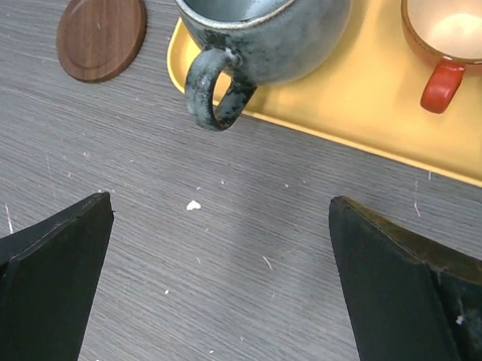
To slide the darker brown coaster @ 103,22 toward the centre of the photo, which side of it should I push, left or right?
Left
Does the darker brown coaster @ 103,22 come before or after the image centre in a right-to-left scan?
After
